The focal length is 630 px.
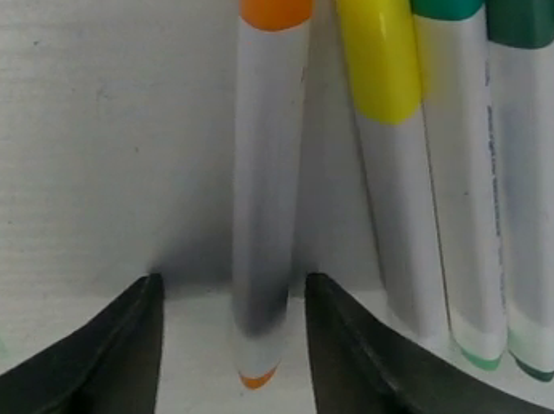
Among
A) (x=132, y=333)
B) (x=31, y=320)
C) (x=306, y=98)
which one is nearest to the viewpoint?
(x=132, y=333)

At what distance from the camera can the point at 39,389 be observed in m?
0.08

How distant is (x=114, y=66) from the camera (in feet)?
0.39

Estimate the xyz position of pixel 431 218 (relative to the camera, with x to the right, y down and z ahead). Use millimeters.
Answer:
(34, 2, 142)

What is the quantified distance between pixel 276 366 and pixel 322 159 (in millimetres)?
61

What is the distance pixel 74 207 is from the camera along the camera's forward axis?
13.6 cm

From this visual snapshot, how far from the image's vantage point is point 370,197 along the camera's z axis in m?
0.14

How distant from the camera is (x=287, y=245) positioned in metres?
0.14

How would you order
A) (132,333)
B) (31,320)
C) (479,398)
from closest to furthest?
(479,398) → (132,333) → (31,320)

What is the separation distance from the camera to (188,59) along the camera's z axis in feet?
0.39

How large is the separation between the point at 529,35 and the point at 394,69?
24 millimetres

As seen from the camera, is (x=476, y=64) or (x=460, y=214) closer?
(x=476, y=64)

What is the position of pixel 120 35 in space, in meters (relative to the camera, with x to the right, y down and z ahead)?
(-0.029, -0.032, 0.115)

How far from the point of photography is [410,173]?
0.13 meters

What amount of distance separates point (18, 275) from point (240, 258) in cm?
5.3

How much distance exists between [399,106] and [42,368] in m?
0.08

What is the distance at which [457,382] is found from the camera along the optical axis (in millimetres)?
84

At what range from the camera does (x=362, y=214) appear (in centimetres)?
14.3

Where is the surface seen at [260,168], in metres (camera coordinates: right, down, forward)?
(-0.004, -0.008, 0.128)

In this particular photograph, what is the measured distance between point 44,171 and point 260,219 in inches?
1.85

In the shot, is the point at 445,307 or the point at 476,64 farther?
the point at 445,307

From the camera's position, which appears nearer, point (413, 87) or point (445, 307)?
point (413, 87)
